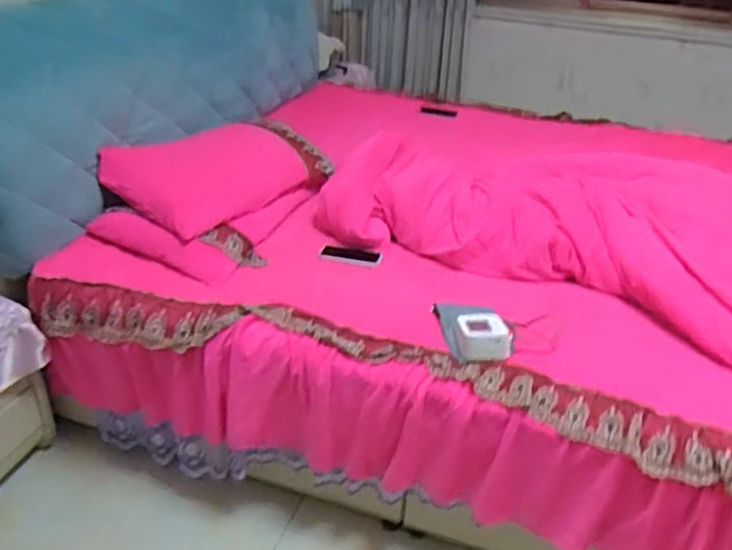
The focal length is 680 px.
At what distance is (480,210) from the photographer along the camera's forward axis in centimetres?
189.6

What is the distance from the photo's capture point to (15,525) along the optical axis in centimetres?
182.6

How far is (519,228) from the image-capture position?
1859 mm

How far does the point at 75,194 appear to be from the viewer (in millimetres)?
1798

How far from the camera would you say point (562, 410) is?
1421 mm

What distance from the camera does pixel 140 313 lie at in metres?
1.680

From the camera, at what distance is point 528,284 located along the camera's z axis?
1.739 m

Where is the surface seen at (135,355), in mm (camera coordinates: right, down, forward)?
(-593, 208, 1739)

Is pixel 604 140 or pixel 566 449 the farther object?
pixel 604 140

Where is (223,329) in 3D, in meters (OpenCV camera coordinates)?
(-0.342, 0.132, 1.625)

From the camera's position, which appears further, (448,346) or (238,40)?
(238,40)

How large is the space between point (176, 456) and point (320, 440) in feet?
1.604

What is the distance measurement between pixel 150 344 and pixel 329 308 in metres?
0.442

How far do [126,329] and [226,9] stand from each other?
1191mm

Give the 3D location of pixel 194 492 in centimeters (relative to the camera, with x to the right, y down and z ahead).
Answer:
(-47.7, 60.3, 187.7)

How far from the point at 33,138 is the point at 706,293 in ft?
5.565

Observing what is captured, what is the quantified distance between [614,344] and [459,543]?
2.066 ft

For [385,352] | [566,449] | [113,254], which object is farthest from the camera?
[113,254]

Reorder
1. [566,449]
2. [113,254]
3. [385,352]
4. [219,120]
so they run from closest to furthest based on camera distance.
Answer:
[566,449]
[385,352]
[113,254]
[219,120]

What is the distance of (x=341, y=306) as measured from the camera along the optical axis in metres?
1.717

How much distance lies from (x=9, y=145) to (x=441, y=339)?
44.83 inches

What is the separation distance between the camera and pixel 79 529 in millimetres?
1841

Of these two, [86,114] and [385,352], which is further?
[86,114]
